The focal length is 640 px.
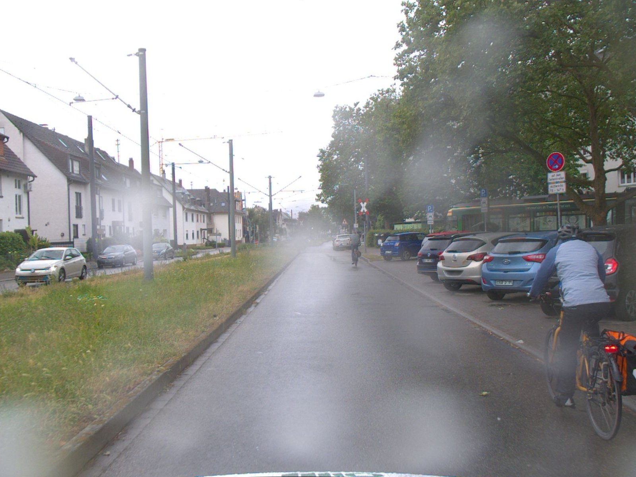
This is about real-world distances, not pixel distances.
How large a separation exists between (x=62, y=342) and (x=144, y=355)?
1010 millimetres

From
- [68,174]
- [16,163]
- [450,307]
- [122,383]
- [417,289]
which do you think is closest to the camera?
[122,383]

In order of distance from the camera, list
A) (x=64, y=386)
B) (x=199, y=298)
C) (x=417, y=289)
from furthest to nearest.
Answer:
1. (x=417, y=289)
2. (x=199, y=298)
3. (x=64, y=386)

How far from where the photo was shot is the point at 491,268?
47.4 ft

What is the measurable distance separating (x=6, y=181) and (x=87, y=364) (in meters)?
42.0

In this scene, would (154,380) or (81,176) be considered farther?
(81,176)

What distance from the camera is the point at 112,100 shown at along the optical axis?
64.4 feet

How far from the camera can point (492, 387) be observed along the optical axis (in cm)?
664

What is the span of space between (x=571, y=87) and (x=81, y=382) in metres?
31.4

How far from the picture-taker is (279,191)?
206ft

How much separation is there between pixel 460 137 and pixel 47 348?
3170 cm

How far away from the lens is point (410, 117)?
2943cm

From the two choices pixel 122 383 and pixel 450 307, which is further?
pixel 450 307

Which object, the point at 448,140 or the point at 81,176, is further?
the point at 81,176

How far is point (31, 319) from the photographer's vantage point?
9.39 meters

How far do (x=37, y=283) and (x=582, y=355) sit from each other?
19.2 meters

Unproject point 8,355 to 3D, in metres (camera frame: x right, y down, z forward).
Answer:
(-3.54, 1.27, 7.24)

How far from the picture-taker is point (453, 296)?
16.4 metres

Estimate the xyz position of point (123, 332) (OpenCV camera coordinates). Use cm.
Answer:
(-265, 121, 865)

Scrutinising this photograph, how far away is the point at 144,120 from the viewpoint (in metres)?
19.5

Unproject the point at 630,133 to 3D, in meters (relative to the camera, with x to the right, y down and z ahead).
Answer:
(17.96, -5.77, 37.43)

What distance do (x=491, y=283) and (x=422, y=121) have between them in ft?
51.3

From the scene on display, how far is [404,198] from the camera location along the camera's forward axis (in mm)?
59097
